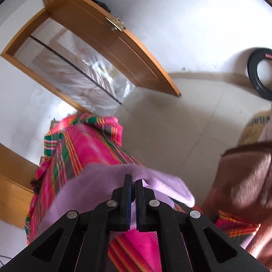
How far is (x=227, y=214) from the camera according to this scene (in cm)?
20.4

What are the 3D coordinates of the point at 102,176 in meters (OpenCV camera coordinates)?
(-0.044, 0.053, 0.160)

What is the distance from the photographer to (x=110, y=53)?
135.8cm

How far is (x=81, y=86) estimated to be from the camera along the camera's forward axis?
5.413 feet

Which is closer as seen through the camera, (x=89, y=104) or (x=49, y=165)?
(x=49, y=165)

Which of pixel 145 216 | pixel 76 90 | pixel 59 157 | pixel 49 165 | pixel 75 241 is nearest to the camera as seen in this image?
pixel 75 241

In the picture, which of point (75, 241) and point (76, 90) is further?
point (76, 90)

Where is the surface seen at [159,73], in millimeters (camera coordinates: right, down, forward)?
(214, -570, 1064)

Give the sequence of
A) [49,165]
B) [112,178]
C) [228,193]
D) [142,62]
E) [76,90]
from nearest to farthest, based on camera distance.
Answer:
[112,178] → [228,193] → [49,165] → [142,62] → [76,90]

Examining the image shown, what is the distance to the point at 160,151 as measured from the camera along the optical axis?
1.038 metres

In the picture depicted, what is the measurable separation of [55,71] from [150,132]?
5.029ft

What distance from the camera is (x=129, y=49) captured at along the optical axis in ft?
3.216

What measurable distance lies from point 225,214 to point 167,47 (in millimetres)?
1372

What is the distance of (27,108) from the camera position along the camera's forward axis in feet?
3.727

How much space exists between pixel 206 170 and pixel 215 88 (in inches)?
28.99

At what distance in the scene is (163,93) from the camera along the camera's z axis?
142.2 cm

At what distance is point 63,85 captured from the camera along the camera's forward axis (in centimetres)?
150.5

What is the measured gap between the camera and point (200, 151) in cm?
79.9

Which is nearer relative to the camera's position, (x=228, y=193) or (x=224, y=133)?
(x=228, y=193)

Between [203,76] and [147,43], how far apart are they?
68.7 cm

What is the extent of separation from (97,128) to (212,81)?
1116 millimetres

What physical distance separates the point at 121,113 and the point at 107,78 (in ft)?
1.997

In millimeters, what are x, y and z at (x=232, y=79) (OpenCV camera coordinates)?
(826, -504, 802)
